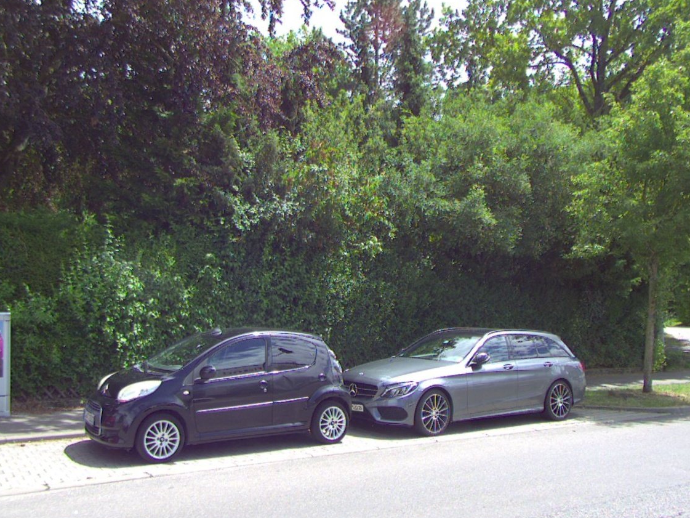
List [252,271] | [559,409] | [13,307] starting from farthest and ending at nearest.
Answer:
[252,271] → [559,409] → [13,307]

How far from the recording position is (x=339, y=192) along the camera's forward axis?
42.0 feet

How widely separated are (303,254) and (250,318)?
1.98 m

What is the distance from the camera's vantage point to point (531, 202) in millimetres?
15381

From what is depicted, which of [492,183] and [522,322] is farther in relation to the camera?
[522,322]

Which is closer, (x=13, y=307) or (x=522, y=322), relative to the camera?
(x=13, y=307)

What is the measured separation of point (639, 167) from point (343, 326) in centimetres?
639

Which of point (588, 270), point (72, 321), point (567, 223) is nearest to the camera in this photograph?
point (72, 321)

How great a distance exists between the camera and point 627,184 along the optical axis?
44.1 ft

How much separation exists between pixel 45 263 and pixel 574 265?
12271 millimetres

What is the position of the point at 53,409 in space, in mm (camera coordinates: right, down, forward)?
(-4631, 2287, 8997)

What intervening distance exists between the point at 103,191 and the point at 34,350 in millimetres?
4008

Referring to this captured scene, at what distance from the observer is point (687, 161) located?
12.3 meters

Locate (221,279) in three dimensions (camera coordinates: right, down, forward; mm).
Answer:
(-2377, 382, 11478)

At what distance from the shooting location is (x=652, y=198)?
522 inches

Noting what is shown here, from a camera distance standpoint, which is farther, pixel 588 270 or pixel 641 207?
pixel 588 270

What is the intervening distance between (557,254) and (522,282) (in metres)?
1.54

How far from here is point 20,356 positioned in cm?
916

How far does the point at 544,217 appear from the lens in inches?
594

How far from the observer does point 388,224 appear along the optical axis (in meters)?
13.0

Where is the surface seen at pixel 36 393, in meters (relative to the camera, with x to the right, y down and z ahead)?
(-5.10, 2.13, 9.35)

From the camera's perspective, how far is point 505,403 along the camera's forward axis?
384 inches

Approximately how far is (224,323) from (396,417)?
4.37 metres
